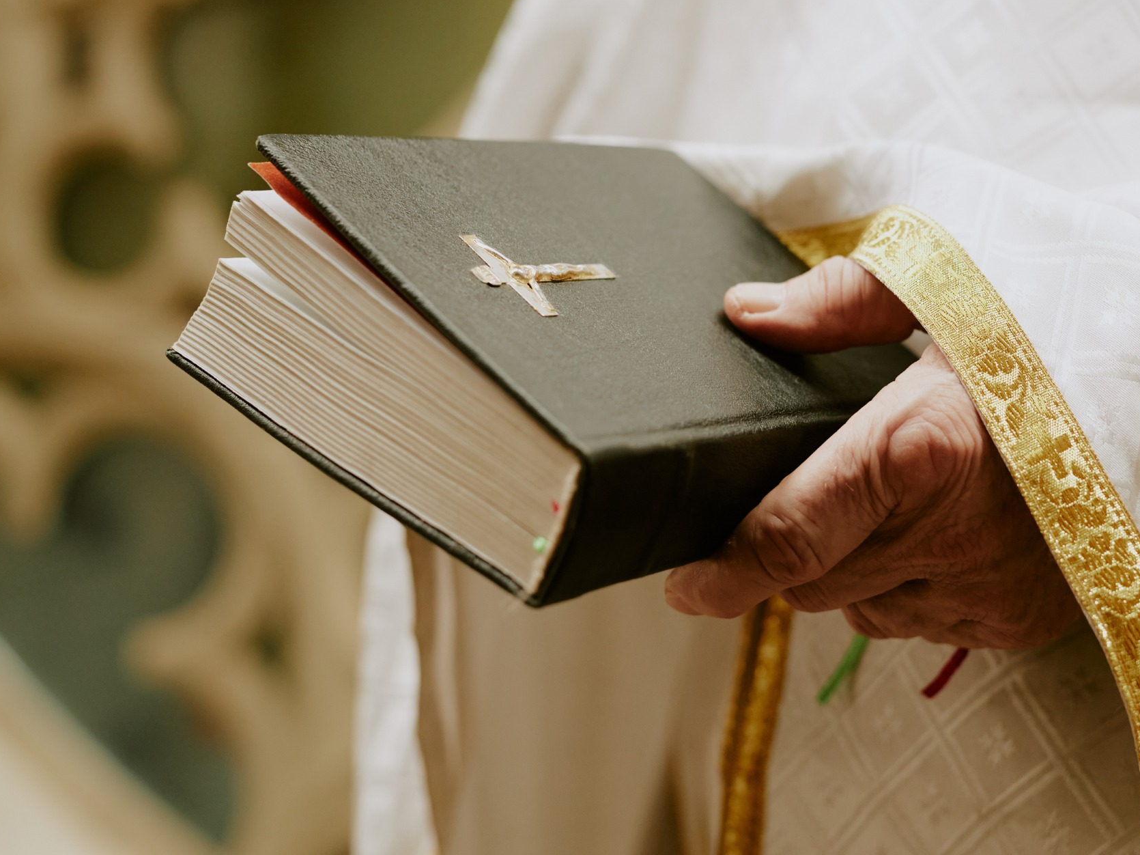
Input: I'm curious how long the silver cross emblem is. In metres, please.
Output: roughly 0.05 m
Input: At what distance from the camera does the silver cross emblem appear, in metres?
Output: roughly 0.44 m
